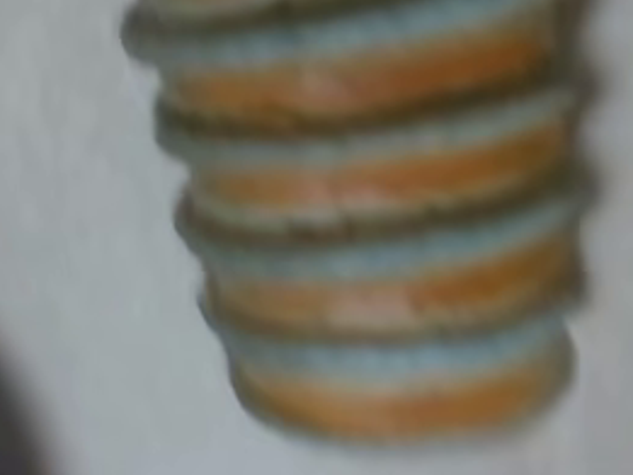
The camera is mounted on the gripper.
In camera coordinates, the bread loaf at column 355, row 61 has a depth of 19 cm.
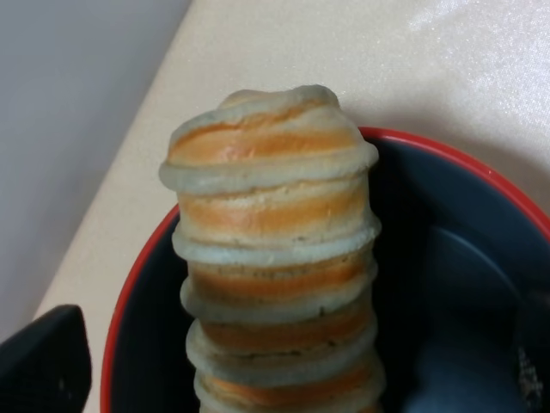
In camera coordinates, the red pot at column 129, row 292 has a depth of 19 cm.
